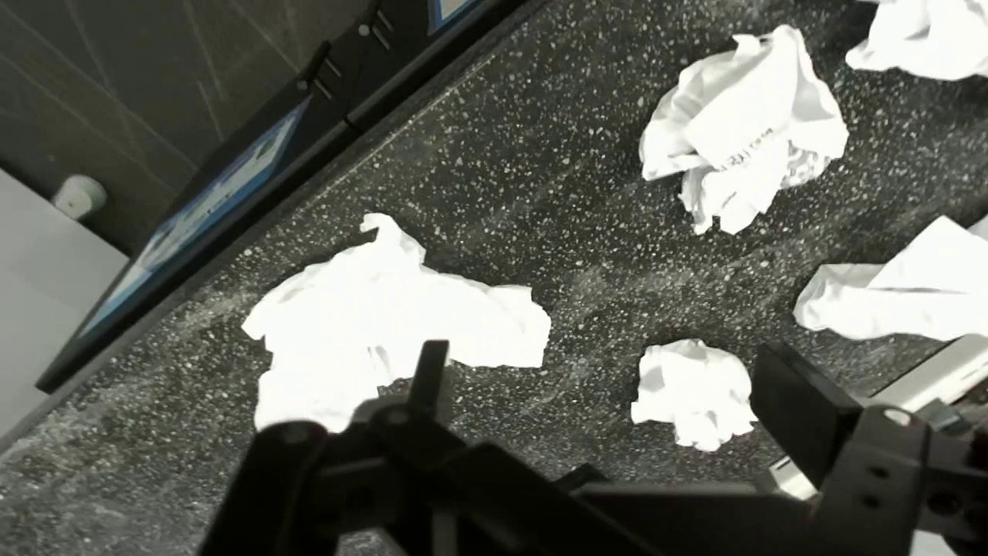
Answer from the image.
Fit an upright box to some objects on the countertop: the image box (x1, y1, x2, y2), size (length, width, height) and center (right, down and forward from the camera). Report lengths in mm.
- crumpled white paper: [639, 25, 848, 234], [88, 84, 45], [122, -70, 284] mm

